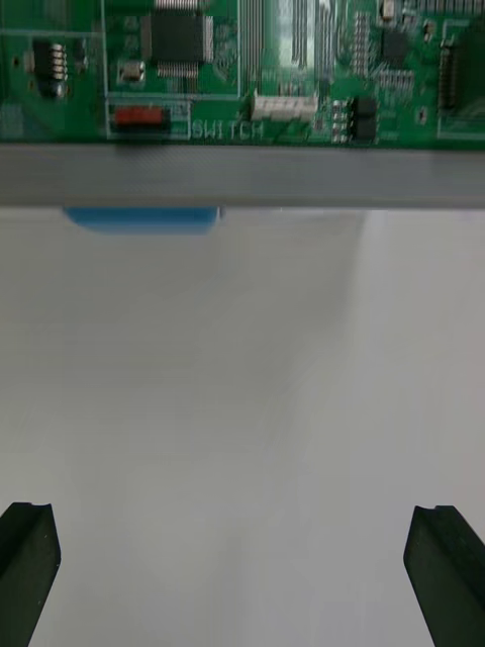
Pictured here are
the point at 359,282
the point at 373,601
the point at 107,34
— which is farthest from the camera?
the point at 373,601

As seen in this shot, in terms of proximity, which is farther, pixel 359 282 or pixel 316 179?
pixel 359 282

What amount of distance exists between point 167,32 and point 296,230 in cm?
16.1

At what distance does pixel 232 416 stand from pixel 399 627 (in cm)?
18.4

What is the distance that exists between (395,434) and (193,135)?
0.747ft

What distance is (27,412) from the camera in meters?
0.23

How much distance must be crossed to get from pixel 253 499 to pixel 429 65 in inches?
9.16

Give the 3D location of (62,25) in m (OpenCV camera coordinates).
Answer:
(-0.033, -0.056, 0.074)

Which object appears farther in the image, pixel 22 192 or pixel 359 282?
pixel 359 282

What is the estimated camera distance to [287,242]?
0.23m

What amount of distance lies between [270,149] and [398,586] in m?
0.29

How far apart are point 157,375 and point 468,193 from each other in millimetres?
186

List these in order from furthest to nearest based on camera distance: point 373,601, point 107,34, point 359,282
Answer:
point 373,601 > point 359,282 > point 107,34

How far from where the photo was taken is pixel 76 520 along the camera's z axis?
9.35 inches

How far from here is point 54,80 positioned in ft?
0.25

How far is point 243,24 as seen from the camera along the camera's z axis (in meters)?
0.08

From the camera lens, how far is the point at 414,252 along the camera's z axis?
0.774ft

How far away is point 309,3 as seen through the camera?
3.02 inches

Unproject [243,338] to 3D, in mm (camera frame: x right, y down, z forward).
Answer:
(4, 8, 234)

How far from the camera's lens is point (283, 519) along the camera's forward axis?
24.7 cm

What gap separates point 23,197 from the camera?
80mm

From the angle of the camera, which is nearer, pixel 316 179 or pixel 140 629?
pixel 316 179

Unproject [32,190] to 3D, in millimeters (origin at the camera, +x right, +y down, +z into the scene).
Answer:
(-41, -27, 79)
